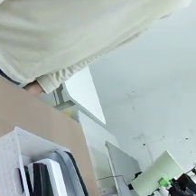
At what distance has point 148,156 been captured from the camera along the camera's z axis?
3.898 meters

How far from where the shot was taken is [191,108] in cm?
392.6

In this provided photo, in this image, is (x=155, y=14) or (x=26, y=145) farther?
(x=155, y=14)

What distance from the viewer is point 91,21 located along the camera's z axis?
2.518 ft

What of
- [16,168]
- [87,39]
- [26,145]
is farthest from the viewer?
[87,39]

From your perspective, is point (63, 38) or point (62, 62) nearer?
point (63, 38)

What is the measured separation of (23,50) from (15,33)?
0.173ft

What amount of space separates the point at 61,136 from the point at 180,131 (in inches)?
119.46

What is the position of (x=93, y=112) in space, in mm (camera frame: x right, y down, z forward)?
(-22, 72, 1649)

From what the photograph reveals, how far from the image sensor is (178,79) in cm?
414.7

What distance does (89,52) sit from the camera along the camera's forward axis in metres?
0.862

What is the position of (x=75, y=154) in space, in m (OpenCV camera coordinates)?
(-0.077, 0.195, 1.132)

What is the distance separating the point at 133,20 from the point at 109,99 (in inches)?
137.63

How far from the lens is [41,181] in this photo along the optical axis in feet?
2.286

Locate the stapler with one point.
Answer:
(36, 189)

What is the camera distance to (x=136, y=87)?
4.177m

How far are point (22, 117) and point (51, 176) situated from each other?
0.199 meters

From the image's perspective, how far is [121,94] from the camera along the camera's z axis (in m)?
4.244

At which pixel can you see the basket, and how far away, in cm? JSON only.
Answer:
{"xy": [11, 192], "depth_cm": 58.6}
